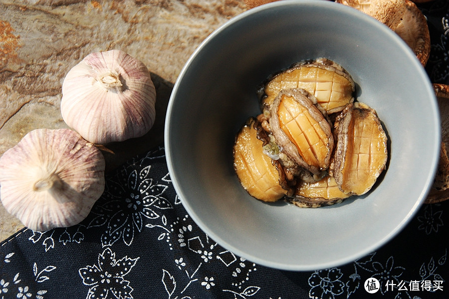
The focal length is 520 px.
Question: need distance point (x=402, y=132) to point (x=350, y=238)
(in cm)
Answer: 5.8

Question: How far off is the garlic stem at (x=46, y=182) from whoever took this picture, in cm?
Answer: 27.4

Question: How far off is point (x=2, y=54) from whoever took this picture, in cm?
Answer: 31.2

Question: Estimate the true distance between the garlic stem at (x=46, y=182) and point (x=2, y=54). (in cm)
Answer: 9.3

